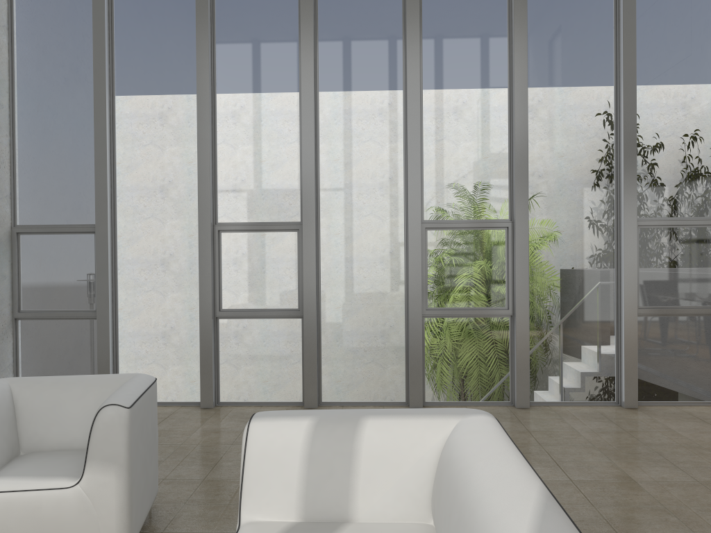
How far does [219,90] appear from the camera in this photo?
5467 millimetres

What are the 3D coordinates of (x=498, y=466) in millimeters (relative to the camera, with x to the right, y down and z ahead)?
(397, 553, 1706)

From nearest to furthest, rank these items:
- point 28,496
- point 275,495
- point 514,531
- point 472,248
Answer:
point 514,531
point 275,495
point 28,496
point 472,248

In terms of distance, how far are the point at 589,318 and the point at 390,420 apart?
3.64 metres

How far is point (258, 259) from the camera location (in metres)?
5.47

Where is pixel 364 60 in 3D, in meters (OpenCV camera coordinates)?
(0.08, -1.82, 5.41)

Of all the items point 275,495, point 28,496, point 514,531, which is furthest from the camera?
point 28,496

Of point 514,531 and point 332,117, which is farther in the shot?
point 332,117

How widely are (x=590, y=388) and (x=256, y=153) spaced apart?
11.8 feet

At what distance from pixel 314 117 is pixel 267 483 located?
12.4 feet

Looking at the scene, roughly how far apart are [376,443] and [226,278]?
354cm

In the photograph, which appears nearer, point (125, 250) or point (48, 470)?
point (48, 470)

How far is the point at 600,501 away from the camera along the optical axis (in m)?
3.25

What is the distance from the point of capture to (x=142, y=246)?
5510mm

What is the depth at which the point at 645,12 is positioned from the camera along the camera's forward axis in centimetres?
532

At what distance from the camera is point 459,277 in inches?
213

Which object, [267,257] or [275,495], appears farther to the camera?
[267,257]

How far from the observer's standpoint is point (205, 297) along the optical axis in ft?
17.6

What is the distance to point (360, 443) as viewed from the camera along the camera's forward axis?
2213 millimetres

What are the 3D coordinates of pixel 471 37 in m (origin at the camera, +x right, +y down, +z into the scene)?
(1.01, -2.00, 5.37)

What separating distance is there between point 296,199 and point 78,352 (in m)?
2.40

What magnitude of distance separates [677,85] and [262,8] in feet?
12.1

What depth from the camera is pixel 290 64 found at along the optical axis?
544cm
